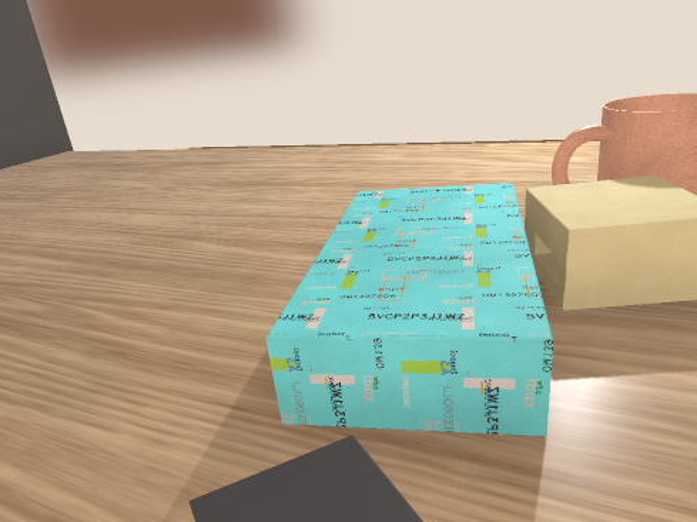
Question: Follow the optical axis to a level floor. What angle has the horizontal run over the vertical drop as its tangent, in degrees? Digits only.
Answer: 68

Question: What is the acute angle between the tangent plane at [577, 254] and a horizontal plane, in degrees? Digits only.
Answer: 90

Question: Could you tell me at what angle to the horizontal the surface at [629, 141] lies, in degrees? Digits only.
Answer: 89

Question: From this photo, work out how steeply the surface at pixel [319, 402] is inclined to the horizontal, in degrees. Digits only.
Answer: 90

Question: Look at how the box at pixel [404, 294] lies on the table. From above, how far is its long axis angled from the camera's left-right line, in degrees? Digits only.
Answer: 79

